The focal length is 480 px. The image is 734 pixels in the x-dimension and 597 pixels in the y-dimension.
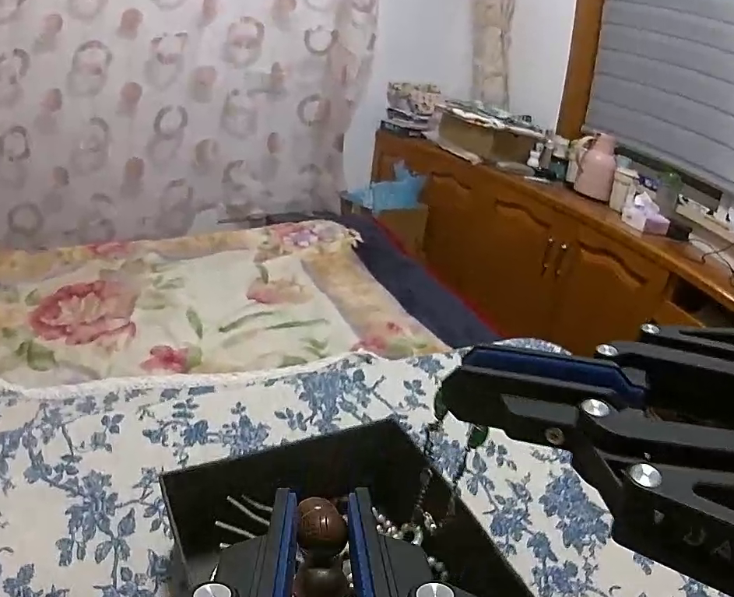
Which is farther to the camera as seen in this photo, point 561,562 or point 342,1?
point 342,1

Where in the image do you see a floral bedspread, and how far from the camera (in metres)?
(138,307), 0.961 metres

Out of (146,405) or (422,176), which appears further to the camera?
(422,176)

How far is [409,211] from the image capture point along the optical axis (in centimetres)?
192.2

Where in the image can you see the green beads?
(478, 437)

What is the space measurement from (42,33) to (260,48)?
35.36 inches

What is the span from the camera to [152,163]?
1.806 meters

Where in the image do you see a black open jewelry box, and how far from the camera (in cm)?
(465, 556), 20.2 cm

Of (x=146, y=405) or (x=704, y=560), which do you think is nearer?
(x=704, y=560)

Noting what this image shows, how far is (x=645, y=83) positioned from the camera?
1.519 m

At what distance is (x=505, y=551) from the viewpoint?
246 mm

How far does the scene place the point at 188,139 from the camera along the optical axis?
1843mm

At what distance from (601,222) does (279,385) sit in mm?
1291

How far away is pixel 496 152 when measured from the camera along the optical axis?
171.1 cm

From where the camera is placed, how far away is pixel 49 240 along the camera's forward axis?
1.683 metres

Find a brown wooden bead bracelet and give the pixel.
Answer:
(322, 528)

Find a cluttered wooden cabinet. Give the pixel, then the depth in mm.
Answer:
[558,237], 1471 mm

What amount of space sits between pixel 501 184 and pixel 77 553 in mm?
1685

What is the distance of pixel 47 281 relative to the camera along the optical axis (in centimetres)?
101.4

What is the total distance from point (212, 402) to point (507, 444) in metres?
0.218

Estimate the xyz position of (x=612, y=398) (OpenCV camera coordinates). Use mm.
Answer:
(69, 25, 119)

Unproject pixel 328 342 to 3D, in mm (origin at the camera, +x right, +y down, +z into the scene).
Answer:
(-74, 87, 933)
